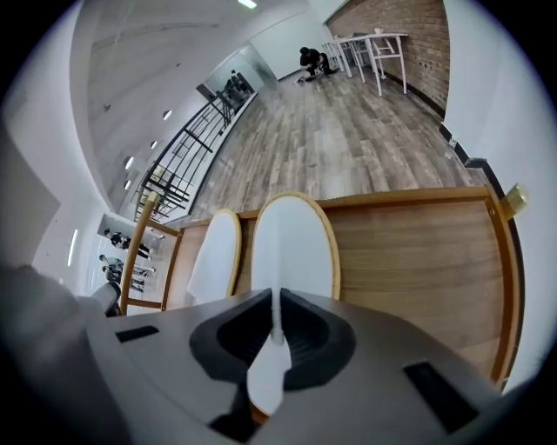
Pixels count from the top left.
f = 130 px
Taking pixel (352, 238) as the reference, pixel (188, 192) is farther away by 2.33 metres.
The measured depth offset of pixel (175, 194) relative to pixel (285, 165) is 0.76 metres.
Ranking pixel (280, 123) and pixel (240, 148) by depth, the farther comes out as pixel (240, 148).
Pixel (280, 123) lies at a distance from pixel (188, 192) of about 2.24 metres.
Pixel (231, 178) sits 1.78 metres from the camera.
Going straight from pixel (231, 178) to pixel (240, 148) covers 0.77 metres.
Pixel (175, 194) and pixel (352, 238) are 2.79 metres apart.
